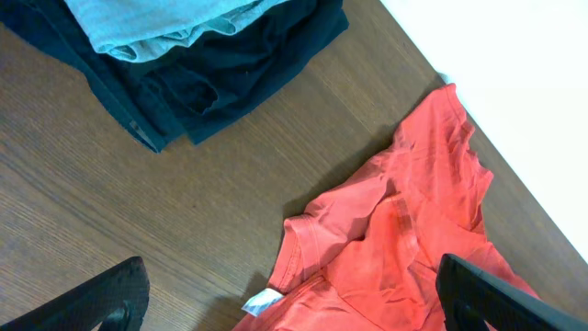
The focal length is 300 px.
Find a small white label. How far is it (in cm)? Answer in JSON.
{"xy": [268, 297], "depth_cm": 32.0}
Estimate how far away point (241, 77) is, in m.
0.276
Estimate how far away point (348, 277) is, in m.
0.353
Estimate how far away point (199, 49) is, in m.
0.270
